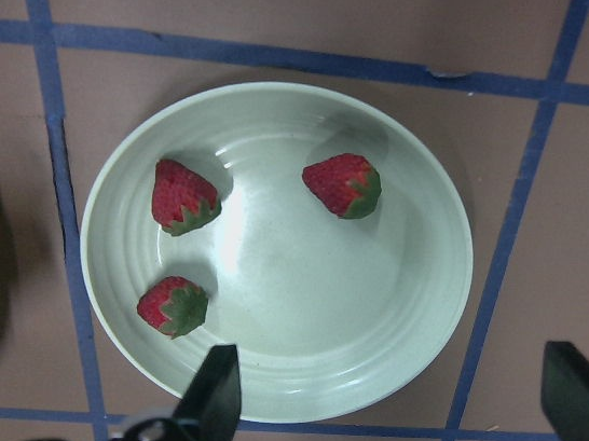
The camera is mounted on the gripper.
The width across the plate works out to 19.2 centimetres.
